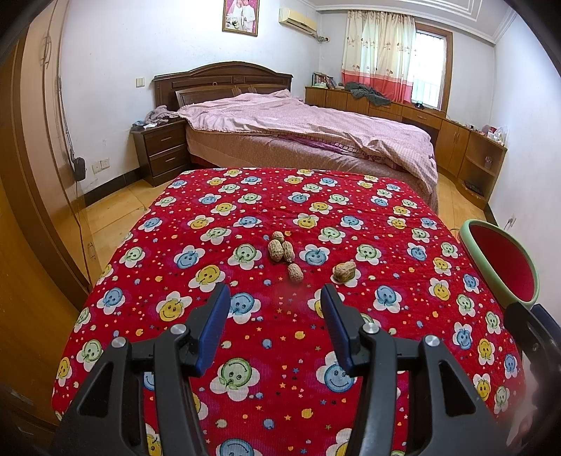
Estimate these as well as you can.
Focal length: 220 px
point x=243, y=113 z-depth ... 160.4 centimetres
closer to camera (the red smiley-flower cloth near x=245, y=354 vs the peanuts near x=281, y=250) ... the red smiley-flower cloth
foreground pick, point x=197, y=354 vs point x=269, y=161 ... point x=197, y=354
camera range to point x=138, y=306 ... 19.1 centimetres
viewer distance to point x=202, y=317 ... 8.3 centimetres
